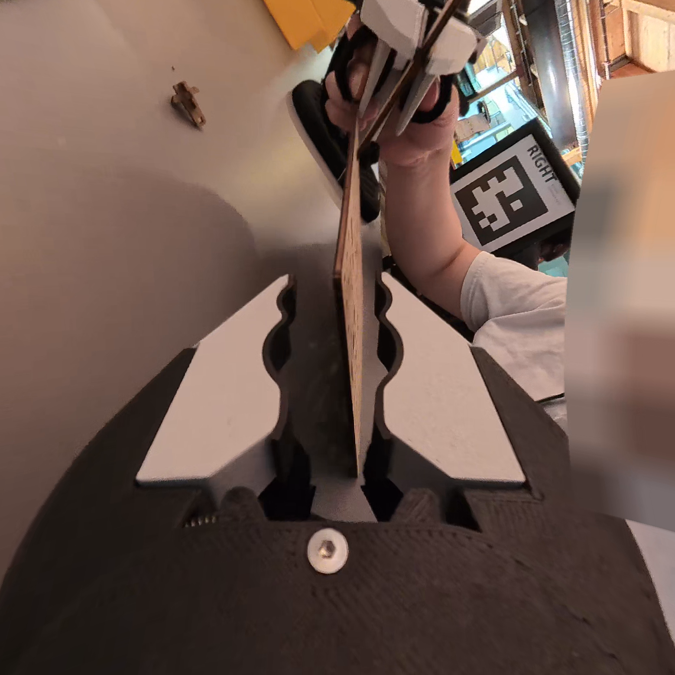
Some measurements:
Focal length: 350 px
How far away does point column 363, row 315 sit from the point where this was shot?
Answer: About 35.3 cm.
Which lies at the greater depth: point column 547, row 14 or point column 468, row 206?
Answer: Point column 547, row 14.
Can you tell how much farther the camera is from point column 549, row 377 than from point column 222, row 346?
Answer: About 30.0 cm.
Distance of point column 53, row 142 from the lens?
Answer: About 13.4 cm.
Are the camera and point column 72, row 130 separated by more than 8.5 cm?
Answer: Yes.
